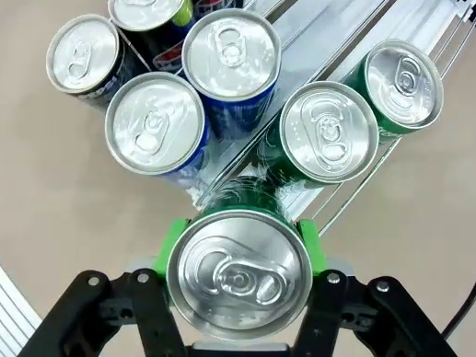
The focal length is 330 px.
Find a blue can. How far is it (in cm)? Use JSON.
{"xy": [232, 46], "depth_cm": 16.7}
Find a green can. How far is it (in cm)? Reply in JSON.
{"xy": [398, 80], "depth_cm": 16.5}
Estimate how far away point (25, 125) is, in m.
0.308
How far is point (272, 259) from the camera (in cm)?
10.5
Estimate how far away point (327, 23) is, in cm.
31.2
